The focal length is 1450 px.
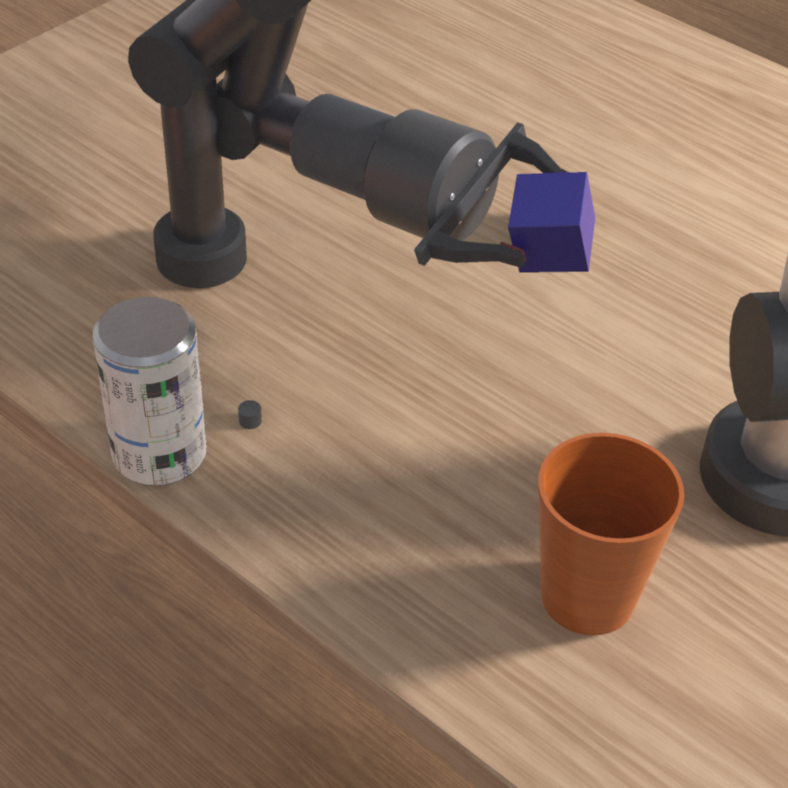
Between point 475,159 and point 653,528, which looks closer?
point 653,528

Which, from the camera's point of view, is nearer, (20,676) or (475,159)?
(475,159)

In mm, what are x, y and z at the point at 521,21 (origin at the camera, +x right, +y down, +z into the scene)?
(127, -371, 1443)

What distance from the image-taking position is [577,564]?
864 mm

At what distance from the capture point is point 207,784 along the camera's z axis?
5.815 ft

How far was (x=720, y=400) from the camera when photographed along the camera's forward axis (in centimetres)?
107.5

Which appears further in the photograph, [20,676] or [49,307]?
[20,676]

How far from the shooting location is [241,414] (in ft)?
3.384

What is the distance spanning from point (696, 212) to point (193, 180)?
434 mm

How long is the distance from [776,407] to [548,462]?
151 millimetres

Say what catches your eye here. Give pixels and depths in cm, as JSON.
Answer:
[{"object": "cap", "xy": [250, 414], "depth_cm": 103.1}, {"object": "cup", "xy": [605, 505], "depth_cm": 92.9}]

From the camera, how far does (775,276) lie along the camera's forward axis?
3.864 ft

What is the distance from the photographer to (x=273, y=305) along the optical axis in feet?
3.721

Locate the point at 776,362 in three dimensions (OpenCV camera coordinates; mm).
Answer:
(235, -19, 890)

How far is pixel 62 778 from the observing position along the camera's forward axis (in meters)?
1.772

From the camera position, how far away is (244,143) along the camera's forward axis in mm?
1077

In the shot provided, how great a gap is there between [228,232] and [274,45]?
197mm

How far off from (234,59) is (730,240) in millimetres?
449
